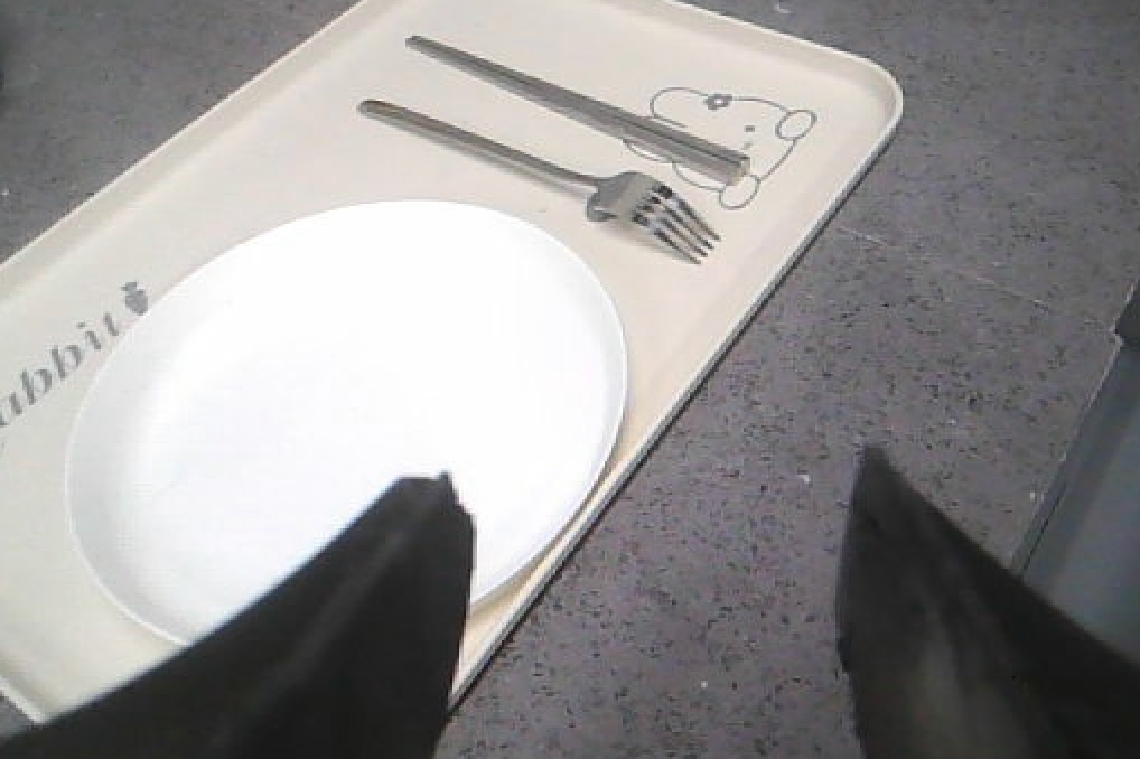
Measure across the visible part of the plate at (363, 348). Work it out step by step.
Real span: about 18.1 cm
Edges: (68, 452), (625, 374)
Span in pixels = sqrt((625 - 68)^2 + (452 - 374)^2) = 562 px
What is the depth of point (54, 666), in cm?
32.6
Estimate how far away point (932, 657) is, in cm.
9.5
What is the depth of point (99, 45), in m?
0.56
